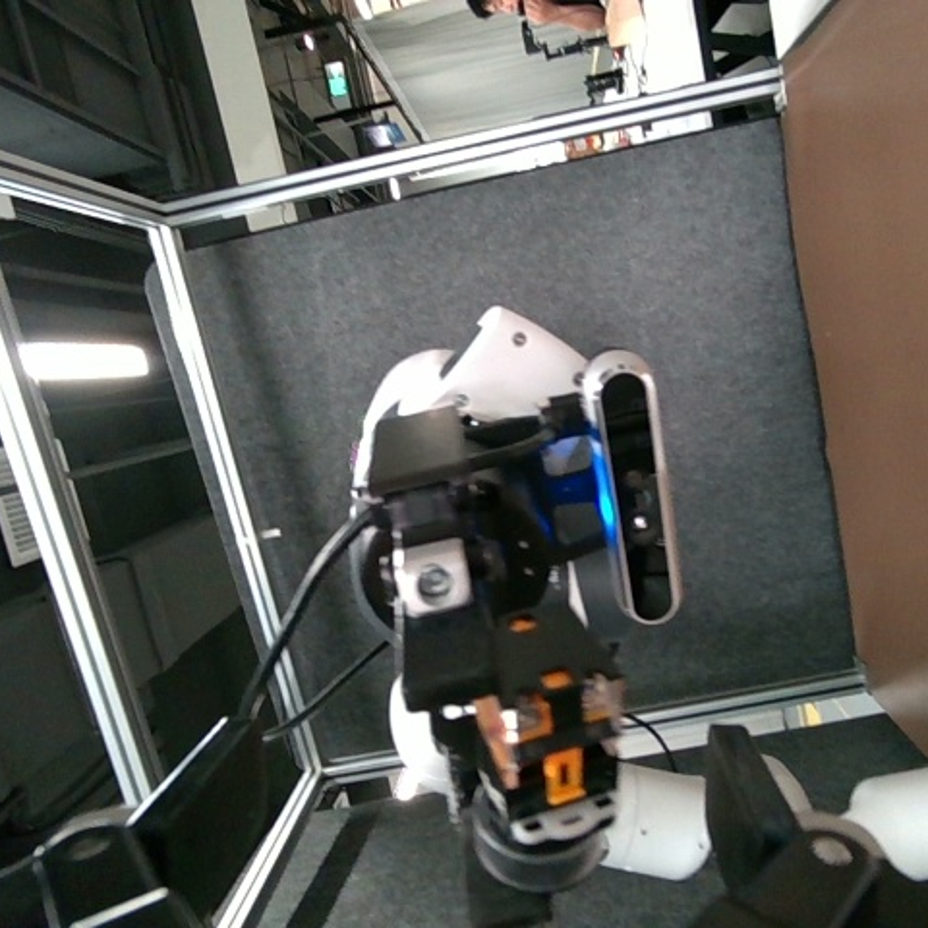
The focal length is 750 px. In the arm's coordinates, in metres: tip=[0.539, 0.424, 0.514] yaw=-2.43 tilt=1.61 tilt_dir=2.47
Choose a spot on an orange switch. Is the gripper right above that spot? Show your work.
Orange switch: pixel (565, 778)
Where the gripper would land: (512, 736)
Gap right in the image ≈ 0.021 m
Gap up in the image ≈ -0.009 m
Image right, in the arm's axes = (cos(yaw), sin(yaw)) = (cos(-2.43), sin(-2.43)) = (-0.757, -0.653)
Image up, in the arm's axes = (-sin(yaw), cos(yaw)) = (0.653, -0.757)
Move = gap right × image right + gap up × image up = 0.021 × (-0.757, -0.653) + (-0.009) × (0.653, -0.757) = (-0.022, -0.007) m
Goal = tip + move = (0.539, 0.424) + (-0.022, -0.007) = (0.517, 0.417) m
Length of the move = √((-0.022)² + (-0.007)²) = 0.023 m
Lined up (within 0.02 m)? 0.023 ≥ 0.02, so no
